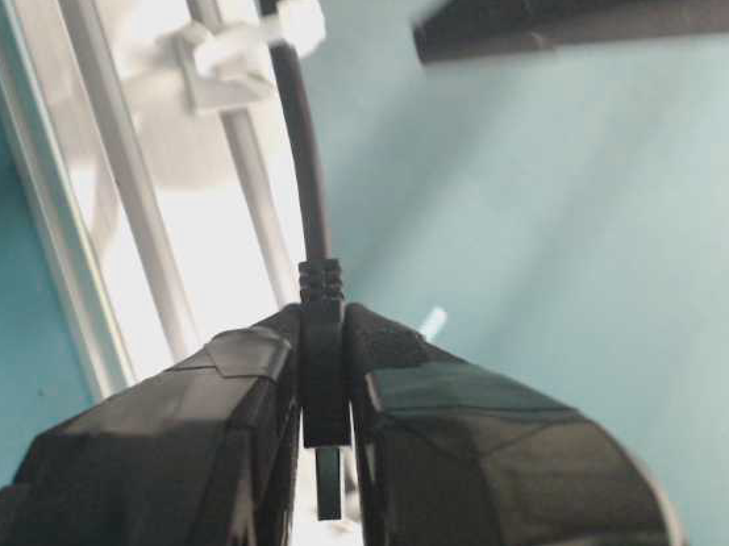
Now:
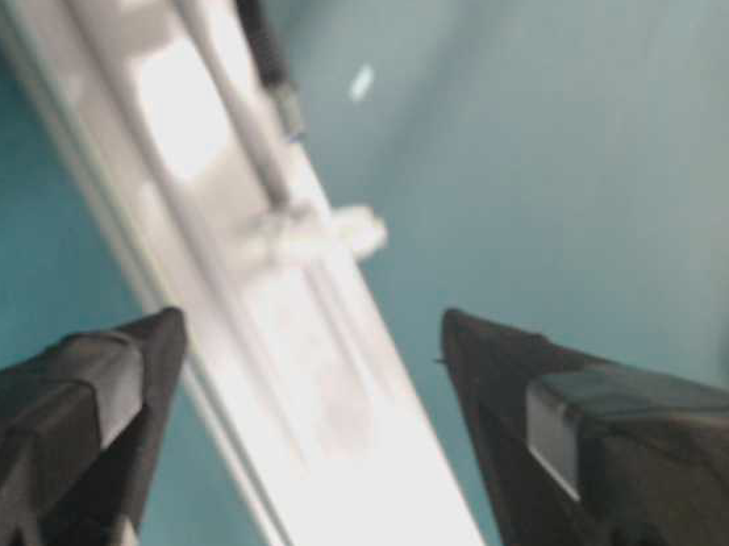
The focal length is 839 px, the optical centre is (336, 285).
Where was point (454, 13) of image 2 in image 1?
[540, 249]
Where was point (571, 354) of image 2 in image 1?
on the gripper
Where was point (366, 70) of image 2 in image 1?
[443, 310]
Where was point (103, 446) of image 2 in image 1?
on the gripper
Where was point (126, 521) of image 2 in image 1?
on the gripper
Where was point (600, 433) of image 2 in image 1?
on the gripper
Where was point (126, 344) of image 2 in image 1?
on the gripper
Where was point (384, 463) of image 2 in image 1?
out of view
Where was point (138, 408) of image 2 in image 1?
on the gripper
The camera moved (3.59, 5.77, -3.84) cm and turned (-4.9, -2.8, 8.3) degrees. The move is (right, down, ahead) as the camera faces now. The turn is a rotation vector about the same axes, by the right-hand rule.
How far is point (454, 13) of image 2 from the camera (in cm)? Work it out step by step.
Match in image 1: (540, 249)
Lens distortion: small
Corrected for the turn = (540, 249) rotated by (4.9, 2.8, -8.3) degrees = (573, 143)
Disparity in y = 143 - 13 = 130 px
Pixels from centre = 143 - 285 = -142 px
Depth = (focal length * move down - pixels from centre * move ahead) / disparity = (839 * 5.77 - (-142) * (-3.84)) / 130 = (4841.03 - 545.28) / 130 = 4295.75 / 130 = 33.0 cm
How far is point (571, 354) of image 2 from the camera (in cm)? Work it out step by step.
Match in image 1: it moves with the camera, so can't triangulate
Depth ≈ 12.8 cm
